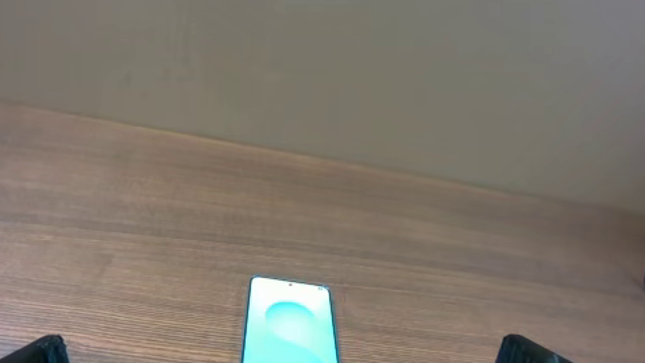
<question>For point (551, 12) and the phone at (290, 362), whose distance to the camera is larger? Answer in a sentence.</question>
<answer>Comparing how far point (551, 12) and the phone at (290, 362) are from the camera, the farther is point (551, 12).</answer>
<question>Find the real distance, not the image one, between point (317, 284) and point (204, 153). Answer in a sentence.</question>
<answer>The straight-line distance between point (317, 284) and point (204, 153) is 26.1 cm.</answer>
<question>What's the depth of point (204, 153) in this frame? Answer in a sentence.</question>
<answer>Point (204, 153) lies at roughly 55.9 cm from the camera.</answer>
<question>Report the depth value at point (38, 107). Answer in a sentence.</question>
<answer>The camera sees point (38, 107) at a depth of 55.6 cm.</answer>
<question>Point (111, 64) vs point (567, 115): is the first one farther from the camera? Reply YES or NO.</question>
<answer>NO.</answer>
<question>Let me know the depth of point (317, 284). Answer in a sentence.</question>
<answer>The camera's distance to point (317, 284) comes out to 38.7 cm.</answer>
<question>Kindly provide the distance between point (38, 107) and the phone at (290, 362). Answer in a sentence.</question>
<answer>The actual distance between point (38, 107) and the phone at (290, 362) is close to 49.7 cm.</answer>
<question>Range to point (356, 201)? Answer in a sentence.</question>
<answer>The range from the camera to point (356, 201) is 54.6 cm.</answer>
